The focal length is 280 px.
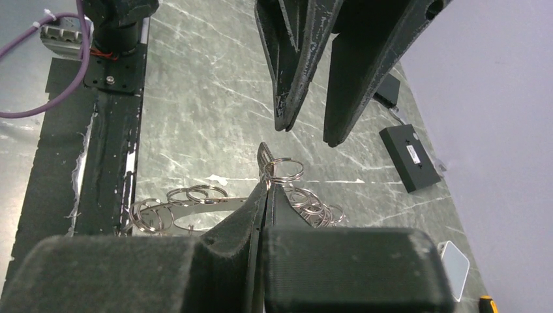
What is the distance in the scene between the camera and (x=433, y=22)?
0.791 meters

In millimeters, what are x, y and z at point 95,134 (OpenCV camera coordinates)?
(-273, -30, 411)

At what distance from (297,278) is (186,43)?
60.5 cm

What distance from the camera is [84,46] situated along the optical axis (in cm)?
39.0

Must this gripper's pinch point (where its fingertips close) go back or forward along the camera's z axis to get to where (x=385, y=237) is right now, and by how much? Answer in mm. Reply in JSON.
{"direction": "back", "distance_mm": 115}

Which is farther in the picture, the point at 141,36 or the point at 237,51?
the point at 237,51

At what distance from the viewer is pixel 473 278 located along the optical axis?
615mm

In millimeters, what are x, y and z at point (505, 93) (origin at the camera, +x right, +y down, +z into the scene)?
(495, -136, 619)

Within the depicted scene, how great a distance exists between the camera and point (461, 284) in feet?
1.852

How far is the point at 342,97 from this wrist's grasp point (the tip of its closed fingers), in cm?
6.4

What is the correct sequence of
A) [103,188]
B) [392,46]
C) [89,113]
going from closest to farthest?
[392,46] < [103,188] < [89,113]

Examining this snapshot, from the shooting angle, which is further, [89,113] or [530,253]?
[530,253]

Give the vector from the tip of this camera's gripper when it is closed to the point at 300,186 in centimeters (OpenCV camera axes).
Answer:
(4.2, 4.0, 37.7)

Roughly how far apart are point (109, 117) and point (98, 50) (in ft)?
0.394

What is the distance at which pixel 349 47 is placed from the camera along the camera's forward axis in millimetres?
160

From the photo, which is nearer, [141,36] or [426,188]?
[141,36]

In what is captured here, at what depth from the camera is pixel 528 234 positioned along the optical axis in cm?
56.3

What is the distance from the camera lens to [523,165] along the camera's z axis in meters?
0.580

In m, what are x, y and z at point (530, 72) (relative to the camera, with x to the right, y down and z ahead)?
(0.516, -0.172, 0.580)

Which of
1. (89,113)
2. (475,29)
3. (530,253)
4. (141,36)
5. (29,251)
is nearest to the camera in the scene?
(29,251)

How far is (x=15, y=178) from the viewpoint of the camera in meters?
0.350

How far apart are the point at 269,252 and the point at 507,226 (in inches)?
29.78

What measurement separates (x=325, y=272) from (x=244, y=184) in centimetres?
45.5

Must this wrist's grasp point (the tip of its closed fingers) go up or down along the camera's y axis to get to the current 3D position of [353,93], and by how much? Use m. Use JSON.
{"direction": "up", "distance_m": 0.051}

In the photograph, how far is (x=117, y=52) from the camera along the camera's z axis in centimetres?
46.1

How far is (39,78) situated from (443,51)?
880mm

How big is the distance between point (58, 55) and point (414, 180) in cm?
70.9
